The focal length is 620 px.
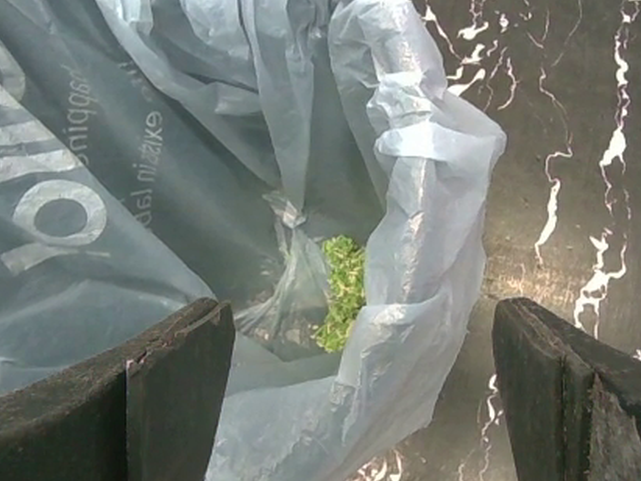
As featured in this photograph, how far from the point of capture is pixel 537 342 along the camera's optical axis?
0.105 meters

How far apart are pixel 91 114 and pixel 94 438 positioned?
23.8cm

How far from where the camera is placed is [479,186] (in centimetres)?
18.4

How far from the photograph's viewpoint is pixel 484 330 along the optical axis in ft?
1.384

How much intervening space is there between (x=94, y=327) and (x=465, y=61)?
313 millimetres

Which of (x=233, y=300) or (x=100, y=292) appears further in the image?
(x=233, y=300)

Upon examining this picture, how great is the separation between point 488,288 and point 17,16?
1.046 ft

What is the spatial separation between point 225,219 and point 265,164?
0.047 meters

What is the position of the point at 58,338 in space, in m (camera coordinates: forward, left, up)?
(0.303, 0.124, -0.046)

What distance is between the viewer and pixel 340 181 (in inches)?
13.53

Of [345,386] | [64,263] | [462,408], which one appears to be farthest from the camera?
[462,408]

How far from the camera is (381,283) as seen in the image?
0.173 meters

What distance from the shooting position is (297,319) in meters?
0.442

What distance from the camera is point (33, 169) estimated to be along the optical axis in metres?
0.283

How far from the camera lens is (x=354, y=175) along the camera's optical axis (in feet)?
1.096

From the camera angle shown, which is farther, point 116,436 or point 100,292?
point 100,292

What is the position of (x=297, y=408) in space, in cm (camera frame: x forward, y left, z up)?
(17.1, 0.6, -4.6)

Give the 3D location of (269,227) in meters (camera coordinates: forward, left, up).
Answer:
(0.435, 0.035, 0.009)

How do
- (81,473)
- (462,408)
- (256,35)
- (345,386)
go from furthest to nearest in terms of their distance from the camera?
1. (462,408)
2. (256,35)
3. (345,386)
4. (81,473)

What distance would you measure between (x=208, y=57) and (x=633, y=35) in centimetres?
32.5

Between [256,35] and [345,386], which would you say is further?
[256,35]

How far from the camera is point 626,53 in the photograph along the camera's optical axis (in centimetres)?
42.3

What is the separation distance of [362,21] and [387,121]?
3.1cm
